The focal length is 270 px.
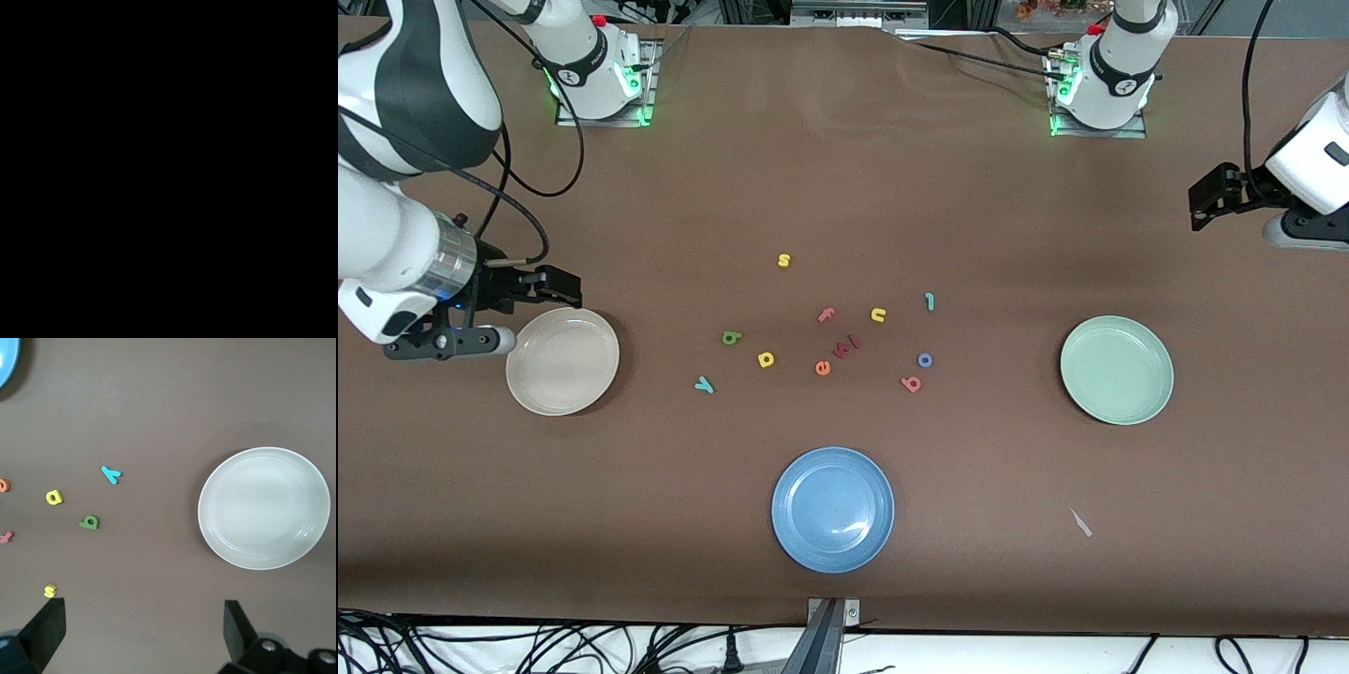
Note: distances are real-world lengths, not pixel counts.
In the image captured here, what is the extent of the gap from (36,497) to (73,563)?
13.9 cm

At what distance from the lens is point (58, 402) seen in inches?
17.24

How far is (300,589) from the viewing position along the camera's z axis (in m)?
0.470

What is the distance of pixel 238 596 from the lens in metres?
0.488

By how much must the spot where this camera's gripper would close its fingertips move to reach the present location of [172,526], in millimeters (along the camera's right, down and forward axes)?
(19, -25, 306)

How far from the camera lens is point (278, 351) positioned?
38.2 cm

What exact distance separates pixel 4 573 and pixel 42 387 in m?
0.370

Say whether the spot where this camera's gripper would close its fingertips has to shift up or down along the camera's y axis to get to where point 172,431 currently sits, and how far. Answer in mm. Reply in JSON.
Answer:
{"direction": "up", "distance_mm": 178}

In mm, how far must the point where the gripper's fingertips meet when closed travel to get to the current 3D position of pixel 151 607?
380

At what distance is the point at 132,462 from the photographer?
44.9cm

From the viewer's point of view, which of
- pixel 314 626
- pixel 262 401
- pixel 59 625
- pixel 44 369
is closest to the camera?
pixel 59 625

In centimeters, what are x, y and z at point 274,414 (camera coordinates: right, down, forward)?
(15.8, -13.6, 40.4)

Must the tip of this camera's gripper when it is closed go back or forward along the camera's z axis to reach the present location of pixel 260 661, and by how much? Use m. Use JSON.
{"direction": "back", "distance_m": 0.068}

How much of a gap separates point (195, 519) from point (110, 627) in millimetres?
286

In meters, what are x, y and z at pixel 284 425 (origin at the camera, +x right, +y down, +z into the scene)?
(0.175, -0.121, 0.406)

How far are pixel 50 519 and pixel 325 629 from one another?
1.760 ft

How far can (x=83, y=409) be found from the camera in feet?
1.431

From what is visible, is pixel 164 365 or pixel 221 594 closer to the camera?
pixel 164 365

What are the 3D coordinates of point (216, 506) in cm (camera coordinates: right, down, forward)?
(7.9, 0.1, 44.1)

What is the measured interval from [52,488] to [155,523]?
0.194 meters

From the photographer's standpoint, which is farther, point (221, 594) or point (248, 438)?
point (221, 594)

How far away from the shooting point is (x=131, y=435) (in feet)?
1.437

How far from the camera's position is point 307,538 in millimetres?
430

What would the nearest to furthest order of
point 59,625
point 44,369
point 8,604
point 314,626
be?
point 59,625, point 44,369, point 314,626, point 8,604

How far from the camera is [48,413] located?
44.5cm

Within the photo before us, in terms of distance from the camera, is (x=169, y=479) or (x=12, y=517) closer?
(x=169, y=479)

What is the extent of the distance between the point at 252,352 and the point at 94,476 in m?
0.308
